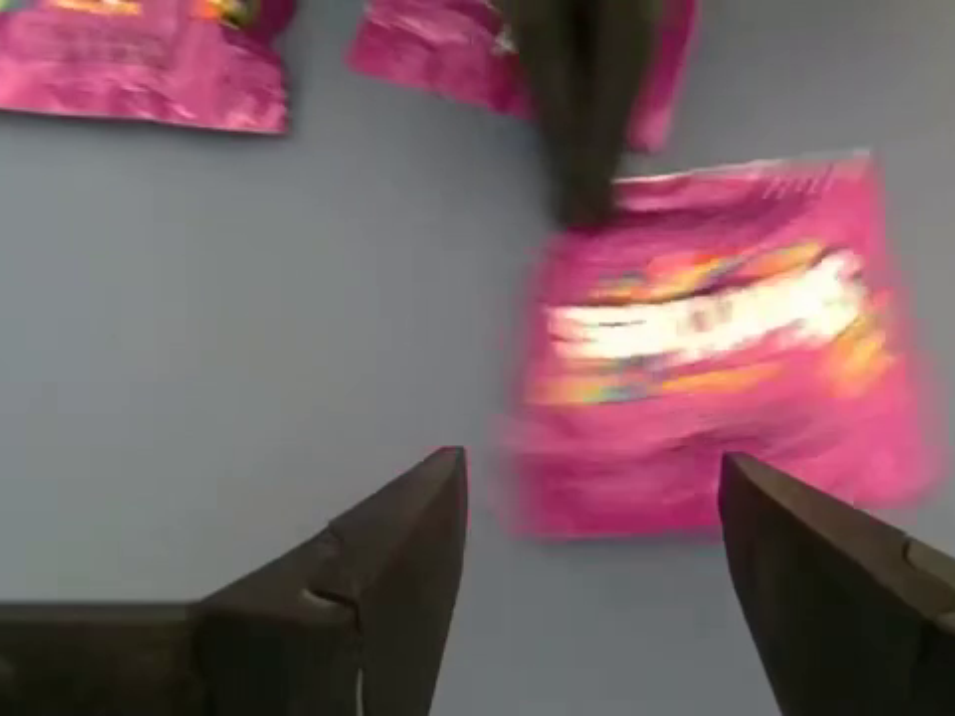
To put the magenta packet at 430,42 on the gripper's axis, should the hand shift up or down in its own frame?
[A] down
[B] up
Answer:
[B] up
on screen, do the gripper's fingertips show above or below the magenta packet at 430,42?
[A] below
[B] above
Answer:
[A] below
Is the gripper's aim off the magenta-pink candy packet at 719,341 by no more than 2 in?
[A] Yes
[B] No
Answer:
[A] Yes
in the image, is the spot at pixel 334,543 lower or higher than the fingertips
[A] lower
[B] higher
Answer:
[A] lower
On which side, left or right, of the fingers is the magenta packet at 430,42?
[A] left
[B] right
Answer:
[A] left
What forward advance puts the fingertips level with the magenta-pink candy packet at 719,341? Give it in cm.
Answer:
2.8 cm
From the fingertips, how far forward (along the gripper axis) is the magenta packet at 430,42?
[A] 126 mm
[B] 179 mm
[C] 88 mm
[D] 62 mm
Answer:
[D] 62 mm
